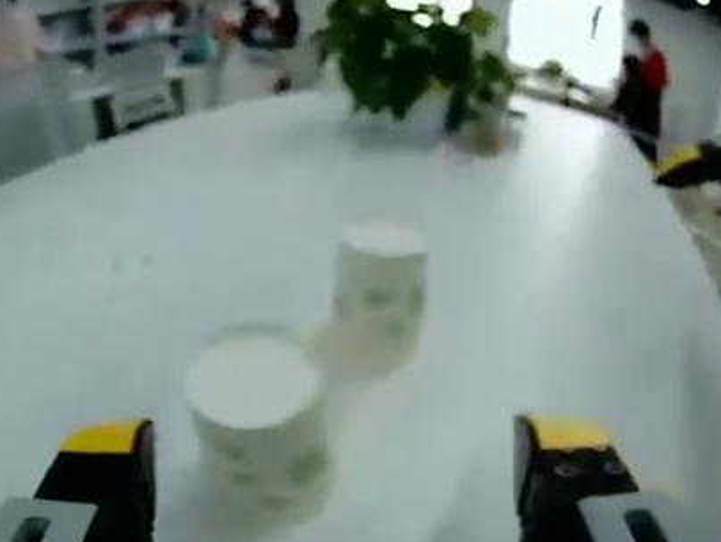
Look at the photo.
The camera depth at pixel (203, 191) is 465 millimetres.
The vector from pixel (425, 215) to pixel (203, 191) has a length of 288 millimetres.
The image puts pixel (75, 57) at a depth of 2968 millimetres.
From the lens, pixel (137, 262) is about 323 millimetres away.
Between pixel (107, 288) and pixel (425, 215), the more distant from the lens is pixel (425, 215).
